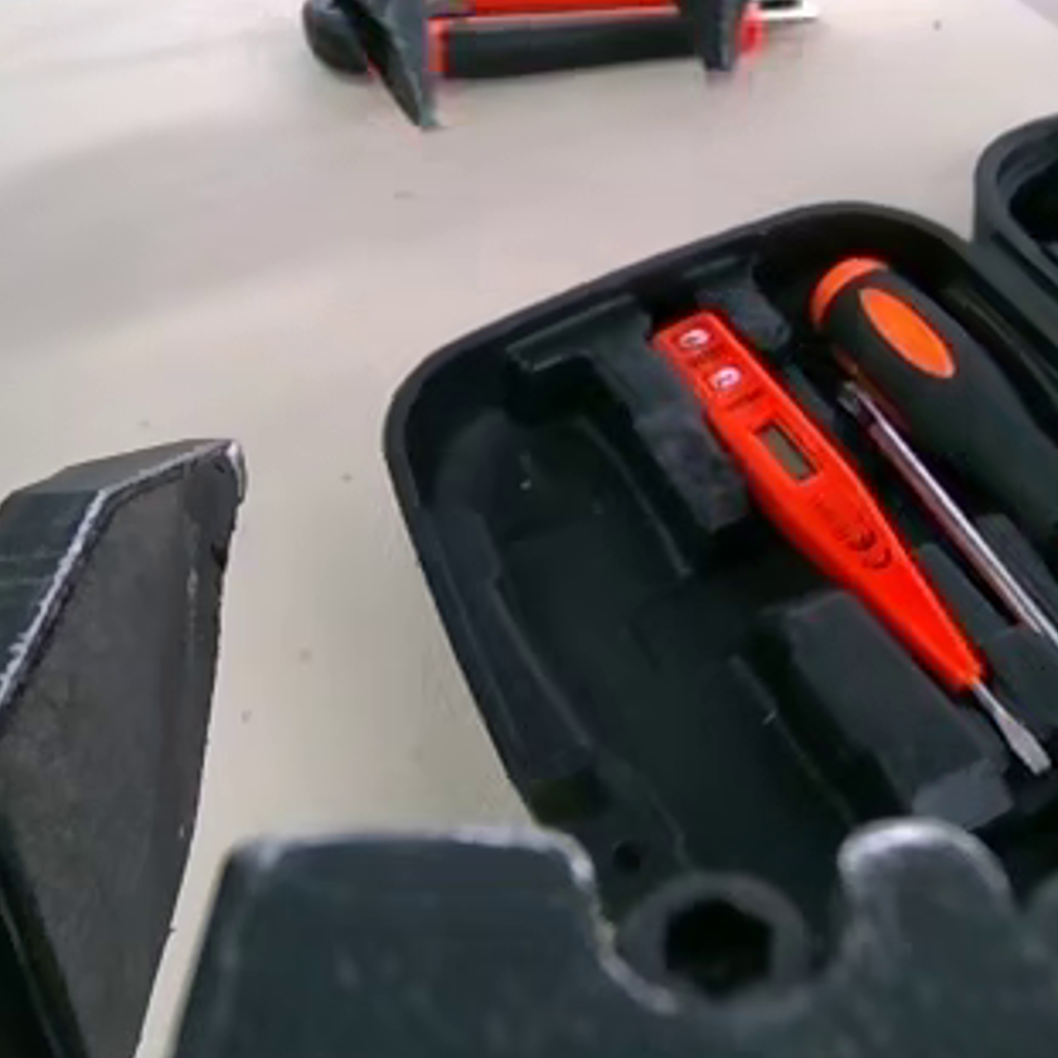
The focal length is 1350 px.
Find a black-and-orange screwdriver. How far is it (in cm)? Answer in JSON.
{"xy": [801, 477], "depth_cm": 26.1}
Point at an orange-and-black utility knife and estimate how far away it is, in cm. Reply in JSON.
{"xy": [491, 28], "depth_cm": 39.2}
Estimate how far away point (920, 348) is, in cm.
27.8
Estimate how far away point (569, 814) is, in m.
0.214
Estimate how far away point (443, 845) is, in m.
0.053
